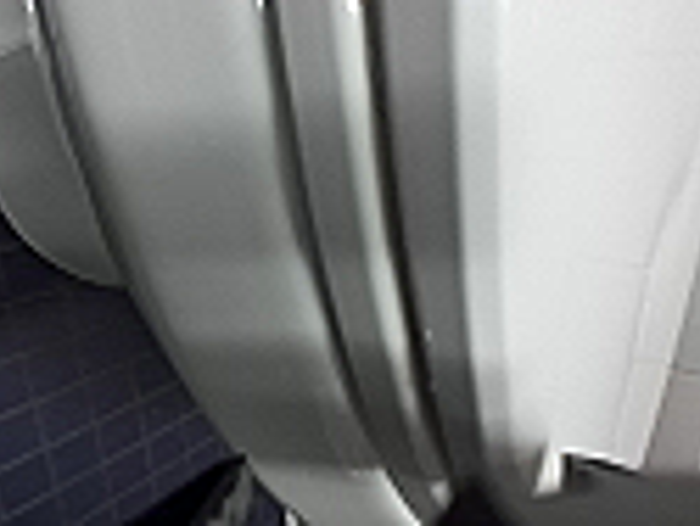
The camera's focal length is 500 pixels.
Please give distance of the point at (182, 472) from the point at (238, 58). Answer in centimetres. roughly 62.3 centimetres
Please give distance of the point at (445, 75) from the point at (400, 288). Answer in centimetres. roughly 4.4 centimetres
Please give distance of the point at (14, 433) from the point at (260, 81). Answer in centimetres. roughly 50.4 centimetres
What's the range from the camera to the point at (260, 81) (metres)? roughly 0.096 metres
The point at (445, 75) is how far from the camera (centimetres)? roughly 8.5 centimetres
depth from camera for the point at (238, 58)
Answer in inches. roughly 3.7 inches
